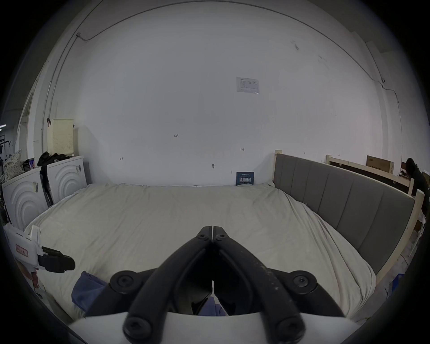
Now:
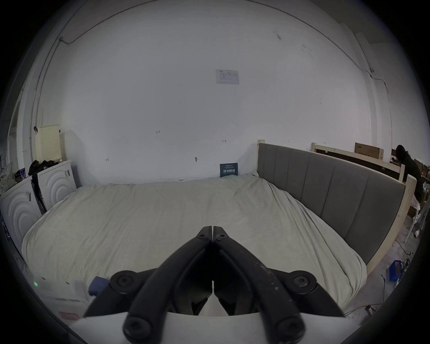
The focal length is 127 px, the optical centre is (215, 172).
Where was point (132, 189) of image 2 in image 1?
[146, 191]
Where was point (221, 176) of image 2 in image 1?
[237, 184]
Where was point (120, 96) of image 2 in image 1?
[139, 96]
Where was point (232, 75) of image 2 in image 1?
[252, 83]
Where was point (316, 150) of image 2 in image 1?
[330, 162]
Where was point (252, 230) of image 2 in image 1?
[272, 240]
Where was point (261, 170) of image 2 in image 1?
[277, 181]
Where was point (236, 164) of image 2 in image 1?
[252, 173]
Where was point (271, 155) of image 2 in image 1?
[290, 167]
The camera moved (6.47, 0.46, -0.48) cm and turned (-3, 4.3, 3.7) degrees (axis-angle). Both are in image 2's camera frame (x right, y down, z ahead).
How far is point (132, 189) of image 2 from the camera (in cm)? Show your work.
In image 1: (146, 191)
Lens distortion: too large to triangulate
Depth by eye ~ 92.3 cm
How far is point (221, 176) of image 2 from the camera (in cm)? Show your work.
In image 1: (237, 184)
Lens distortion: small
Without the rotation = (237, 184) rotated by (3, -4.3, -3.7) degrees = (228, 176)
Disparity in x = 228 - 221 = 7 px, too small to triangulate
Depth by eye ~ 124.4 cm
